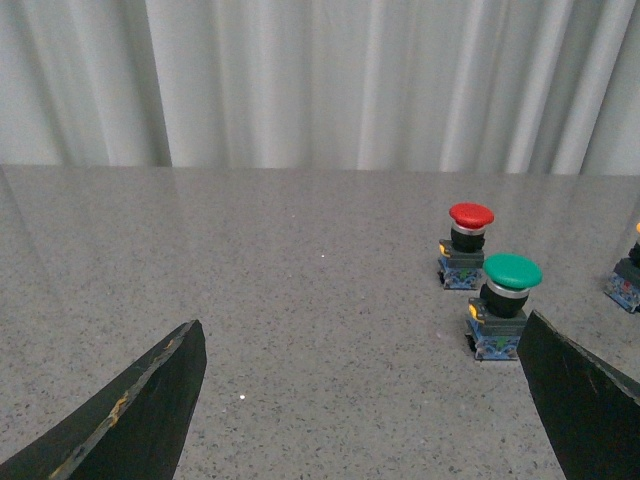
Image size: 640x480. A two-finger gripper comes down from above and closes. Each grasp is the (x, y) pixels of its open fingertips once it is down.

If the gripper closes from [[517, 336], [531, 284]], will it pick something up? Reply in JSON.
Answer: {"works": true}

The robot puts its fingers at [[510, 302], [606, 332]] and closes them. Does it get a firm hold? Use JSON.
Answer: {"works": false, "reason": "finger_hits_object"}

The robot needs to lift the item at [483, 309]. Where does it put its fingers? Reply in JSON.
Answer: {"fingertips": [[461, 289], [548, 315]]}

